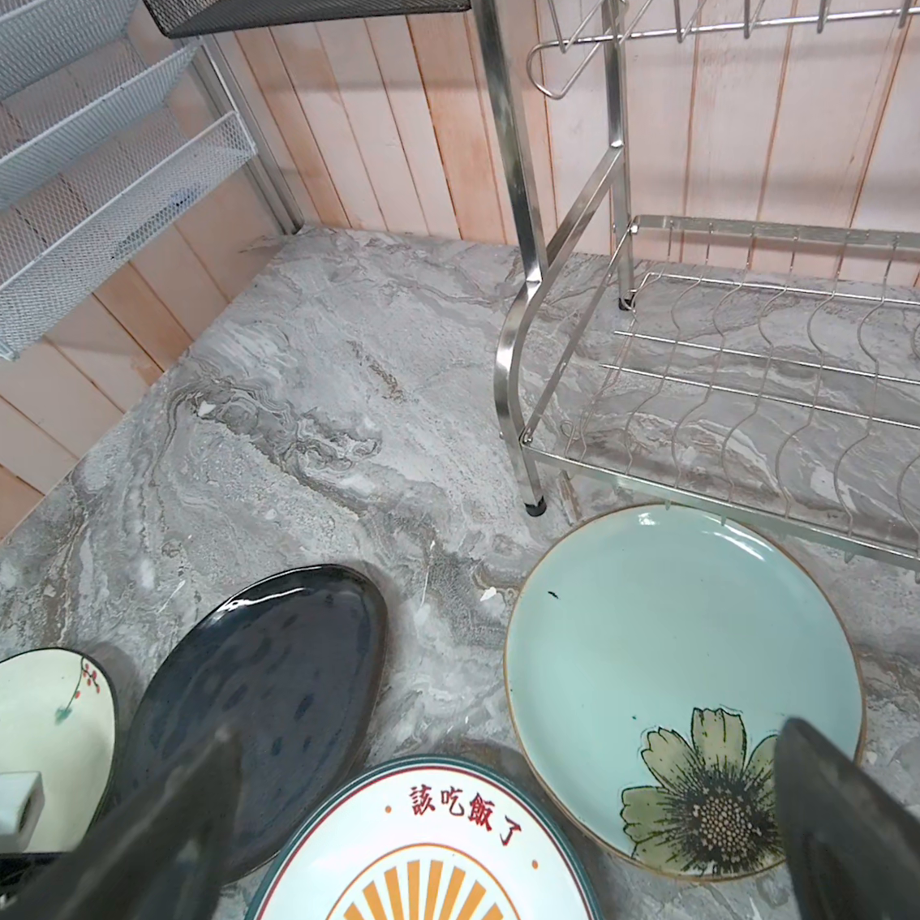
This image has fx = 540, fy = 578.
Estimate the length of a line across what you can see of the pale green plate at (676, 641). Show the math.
Actual size ≈ 19.5 cm
Opposite edges: (580, 823), (776, 546)
Size in the image = √((776 − 580)² + (823 − 546)²) = 339 px
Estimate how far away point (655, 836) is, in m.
0.283
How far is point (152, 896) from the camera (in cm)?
6.3
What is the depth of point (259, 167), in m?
0.747
